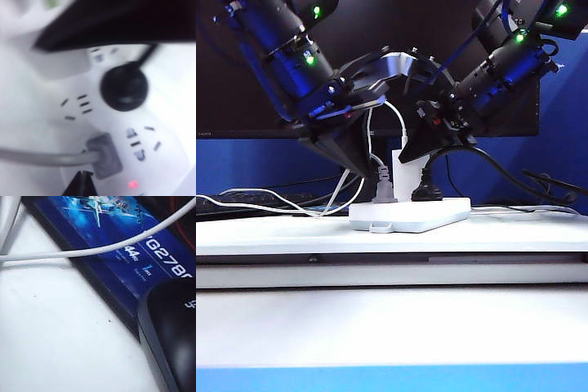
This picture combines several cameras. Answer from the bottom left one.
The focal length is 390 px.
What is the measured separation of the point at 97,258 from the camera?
0.695 feet

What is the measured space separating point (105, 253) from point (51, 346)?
0.059 m

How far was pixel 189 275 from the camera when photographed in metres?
0.210

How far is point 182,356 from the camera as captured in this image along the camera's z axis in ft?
0.529

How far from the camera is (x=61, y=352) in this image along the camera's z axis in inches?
7.52

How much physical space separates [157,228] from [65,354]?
0.268 feet

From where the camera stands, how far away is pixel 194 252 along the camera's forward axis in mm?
219

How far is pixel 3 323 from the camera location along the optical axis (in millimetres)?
196

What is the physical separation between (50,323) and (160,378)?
0.063 metres

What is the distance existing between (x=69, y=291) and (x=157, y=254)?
51mm

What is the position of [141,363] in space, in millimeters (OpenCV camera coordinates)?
(22, 34, 193)

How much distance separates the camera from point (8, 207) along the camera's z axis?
23.0cm

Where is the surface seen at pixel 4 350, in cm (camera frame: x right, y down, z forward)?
(-4.6, 2.8, 18.8)

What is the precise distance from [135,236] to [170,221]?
0.79 inches

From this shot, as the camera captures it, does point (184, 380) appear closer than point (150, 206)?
Yes

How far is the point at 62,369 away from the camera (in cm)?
18.6

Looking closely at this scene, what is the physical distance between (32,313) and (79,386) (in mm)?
46

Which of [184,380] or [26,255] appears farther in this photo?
[26,255]

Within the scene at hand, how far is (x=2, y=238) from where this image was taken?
0.720ft

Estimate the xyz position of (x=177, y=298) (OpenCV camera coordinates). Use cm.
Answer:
(3.5, 0.2, 17.5)
